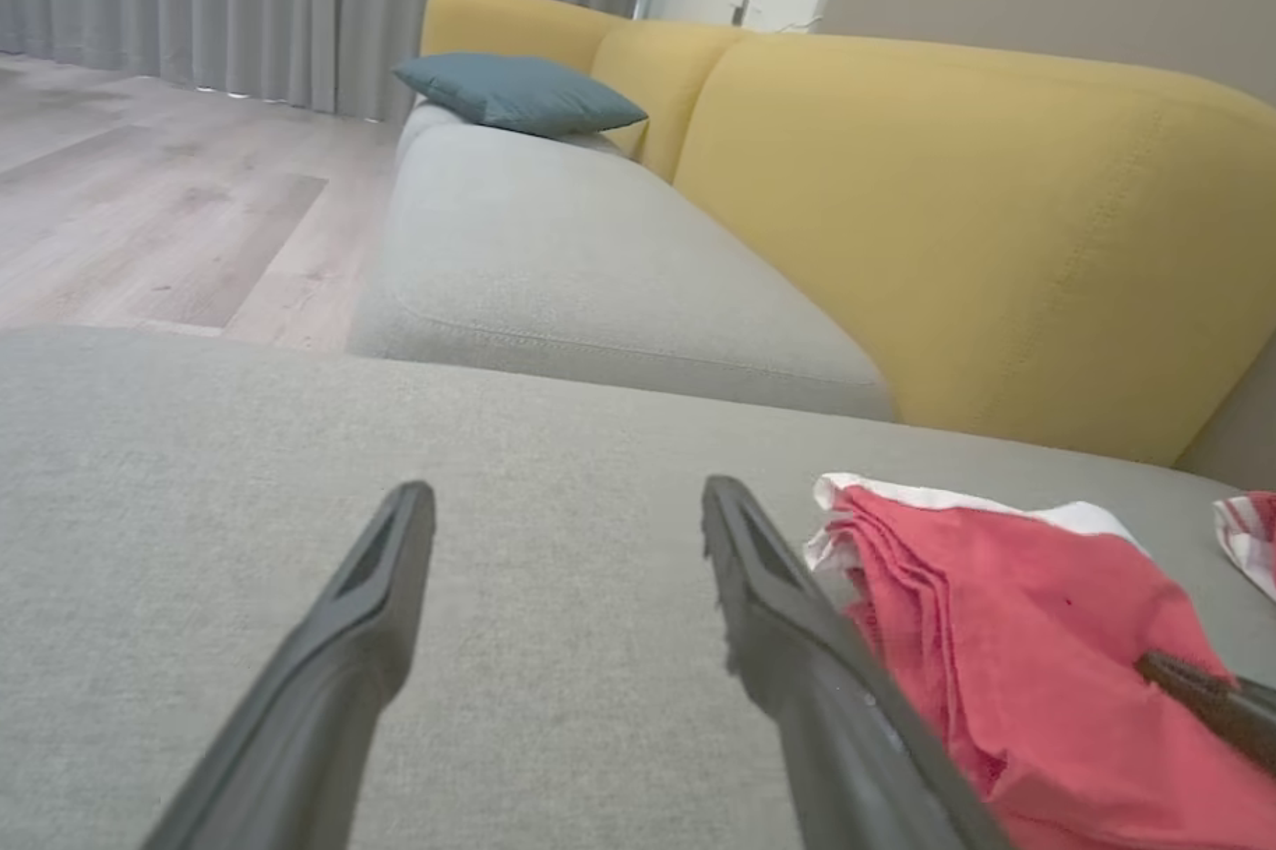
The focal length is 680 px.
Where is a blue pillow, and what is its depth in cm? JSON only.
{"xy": [515, 92], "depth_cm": 154.9}
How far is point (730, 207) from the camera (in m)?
1.264
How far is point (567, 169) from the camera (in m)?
1.178
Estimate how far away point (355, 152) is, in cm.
267.7
